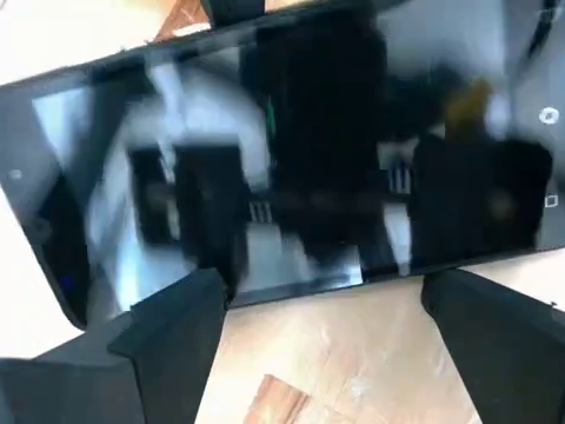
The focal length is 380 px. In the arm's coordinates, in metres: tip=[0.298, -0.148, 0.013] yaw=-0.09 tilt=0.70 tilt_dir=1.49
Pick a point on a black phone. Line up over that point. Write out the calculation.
Black phone: at (294, 165)
Where the gripper would land: (332, 282)
Error right in the image ≈ -0.010 m
Error up in the image ≈ 0.023 m
Image right, in the arm's axes = (cos(yaw), sin(yaw)) = (cos(-0.09), sin(-0.09)) = (0.996, -0.090)
Image up, in the arm's axes = (-sin(yaw), cos(yaw)) = (0.090, 0.996)
Move = error right × image right + error up × image up = -0.010 × (0.996, -0.090) + 0.023 × (0.090, 0.996) = (-0.008, 0.024) m
Target = tip + move = (0.298, -0.148) + (-0.008, 0.024) = (0.290, -0.124) m
Distance to move = √((-0.008)² + 0.024²) = 0.025 m
Lined up before the move (within 0.02 m)? 0.025 ≥ 0.02, so no
